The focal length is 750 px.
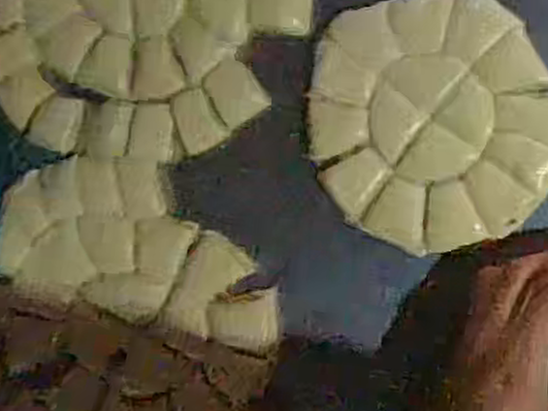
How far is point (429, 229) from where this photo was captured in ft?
1.620

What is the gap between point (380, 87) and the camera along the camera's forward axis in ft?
1.648

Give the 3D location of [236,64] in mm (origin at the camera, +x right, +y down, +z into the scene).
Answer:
(-27, -100, 535)

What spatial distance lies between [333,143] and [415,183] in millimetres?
63

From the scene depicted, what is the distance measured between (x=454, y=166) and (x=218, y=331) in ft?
0.651

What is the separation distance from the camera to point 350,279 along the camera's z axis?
51.6cm

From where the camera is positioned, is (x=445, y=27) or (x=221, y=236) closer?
(x=445, y=27)

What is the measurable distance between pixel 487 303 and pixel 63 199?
310 mm

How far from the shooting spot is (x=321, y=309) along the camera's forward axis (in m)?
0.523

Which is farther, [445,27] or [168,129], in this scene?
[168,129]

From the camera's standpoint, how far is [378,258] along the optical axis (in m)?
0.510

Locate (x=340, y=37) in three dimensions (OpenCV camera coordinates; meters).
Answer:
(0.046, -0.116, 0.511)

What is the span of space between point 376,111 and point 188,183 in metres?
0.144

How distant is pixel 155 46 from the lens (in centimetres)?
54.8

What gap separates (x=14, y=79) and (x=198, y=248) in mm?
201

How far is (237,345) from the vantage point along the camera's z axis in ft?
1.767

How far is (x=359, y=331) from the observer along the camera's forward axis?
0.511m

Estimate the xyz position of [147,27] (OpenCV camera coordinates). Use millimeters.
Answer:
(-91, -129, 550)

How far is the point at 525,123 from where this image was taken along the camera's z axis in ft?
1.544

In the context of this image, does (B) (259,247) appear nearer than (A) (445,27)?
No

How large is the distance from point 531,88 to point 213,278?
25.2 cm
